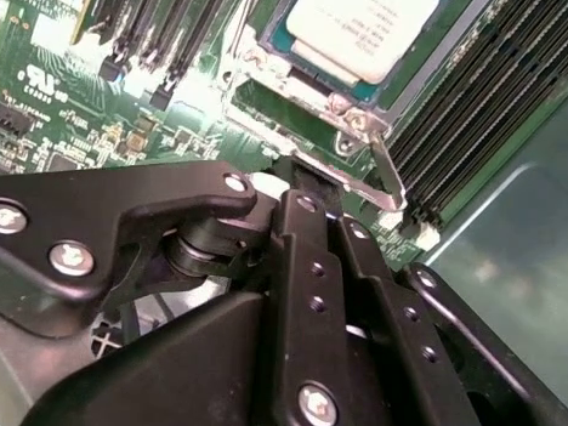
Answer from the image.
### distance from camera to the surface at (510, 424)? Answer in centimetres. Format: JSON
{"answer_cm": 9.7}

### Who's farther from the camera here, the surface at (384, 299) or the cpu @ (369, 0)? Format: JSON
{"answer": "cpu @ (369, 0)"}

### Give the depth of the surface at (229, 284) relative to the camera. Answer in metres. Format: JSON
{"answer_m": 0.120}

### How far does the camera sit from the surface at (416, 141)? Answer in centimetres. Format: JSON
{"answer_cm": 20.2}

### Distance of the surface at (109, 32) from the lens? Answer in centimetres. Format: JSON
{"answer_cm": 17.2}

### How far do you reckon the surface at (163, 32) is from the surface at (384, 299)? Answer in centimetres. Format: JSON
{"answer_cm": 13.2}

